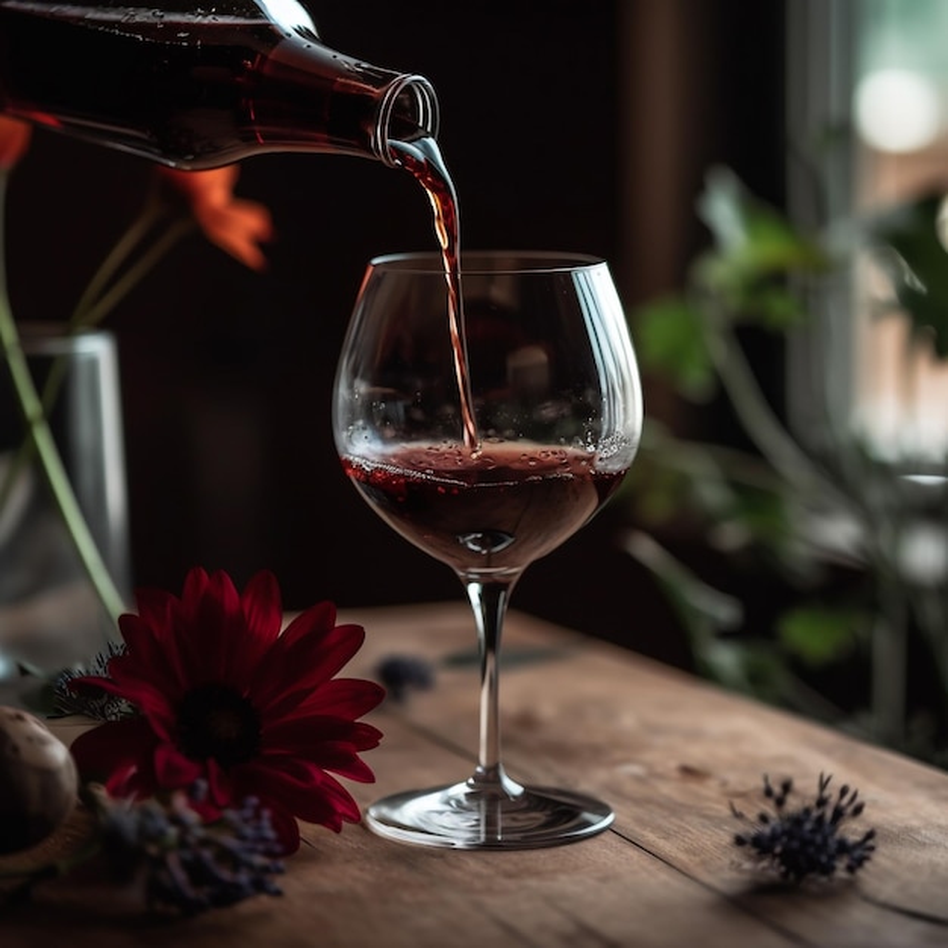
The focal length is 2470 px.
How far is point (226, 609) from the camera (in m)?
0.790
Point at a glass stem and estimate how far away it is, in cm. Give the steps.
Position in the image: (489, 682)
Edges: (488, 582), (492, 791)
Size in the image = √((492 − 488)² + (791 − 582)²) = 209 px
Physical size ≈ 7.1 cm
Distance from the camera = focal length × physical size / size in the image = 2470 × 7.1 / 209 = 83.9 cm
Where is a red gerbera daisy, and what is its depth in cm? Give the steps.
Position in the image: (237, 703)
Edges: (76, 679), (379, 739)
Size in the image = √((379 − 76)² + (739 − 679)²) = 309 px
Physical size ≈ 9.8 cm
Distance from the camera = focal length × physical size / size in the image = 2470 × 9.8 / 309 = 78.3 cm
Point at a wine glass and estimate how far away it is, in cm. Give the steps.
Position in the image: (488, 470)
Edges: (488, 252), (488, 847)
Size in the image = 847 − 252 = 595 px
Physical size ≈ 19.5 cm
Distance from the camera = focal length × physical size / size in the image = 2470 × 19.5 / 595 = 80.9 cm
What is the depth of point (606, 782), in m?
0.880
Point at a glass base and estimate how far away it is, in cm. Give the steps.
Position in the image: (489, 818)
Edges: (365, 818), (614, 818)
Size in the image = 614 − 365 = 249 px
Physical size ≈ 8.2 cm
Distance from the camera = focal length × physical size / size in the image = 2470 × 8.2 / 249 = 81.3 cm
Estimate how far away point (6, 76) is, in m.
0.881
